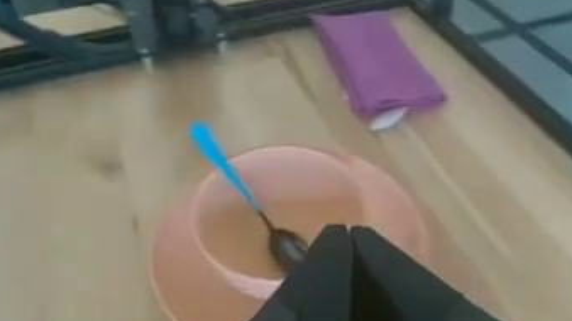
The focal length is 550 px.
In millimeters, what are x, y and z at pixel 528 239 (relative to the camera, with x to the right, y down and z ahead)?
(246, 79, 542)

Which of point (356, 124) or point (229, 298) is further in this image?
point (356, 124)

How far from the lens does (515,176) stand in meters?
0.60

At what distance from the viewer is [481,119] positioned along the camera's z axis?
2.216 ft

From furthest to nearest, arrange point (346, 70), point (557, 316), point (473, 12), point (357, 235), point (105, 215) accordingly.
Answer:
point (473, 12) > point (346, 70) > point (105, 215) > point (557, 316) > point (357, 235)

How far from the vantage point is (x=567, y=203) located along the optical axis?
0.57m

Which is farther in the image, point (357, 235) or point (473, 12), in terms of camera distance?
point (473, 12)

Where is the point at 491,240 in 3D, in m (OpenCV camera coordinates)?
(0.207, 0.081, 0.542)

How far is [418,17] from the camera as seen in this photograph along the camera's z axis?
0.85 meters

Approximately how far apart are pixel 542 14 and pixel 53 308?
2.53m

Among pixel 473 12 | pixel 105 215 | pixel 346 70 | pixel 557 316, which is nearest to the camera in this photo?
pixel 557 316

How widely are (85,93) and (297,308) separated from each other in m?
0.73

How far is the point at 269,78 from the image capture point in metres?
0.75

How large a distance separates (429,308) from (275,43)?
770 millimetres

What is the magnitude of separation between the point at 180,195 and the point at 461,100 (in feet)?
1.24

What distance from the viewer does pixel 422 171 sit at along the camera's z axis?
0.61m

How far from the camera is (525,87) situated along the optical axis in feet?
2.29

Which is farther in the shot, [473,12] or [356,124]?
[473,12]

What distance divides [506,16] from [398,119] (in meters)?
2.07

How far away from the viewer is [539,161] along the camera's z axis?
619 millimetres

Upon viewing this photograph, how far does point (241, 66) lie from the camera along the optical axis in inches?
30.36

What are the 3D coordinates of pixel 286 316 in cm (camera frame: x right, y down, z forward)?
(0.0, 1.9, 6.5)

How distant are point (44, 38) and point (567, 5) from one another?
8.194 feet
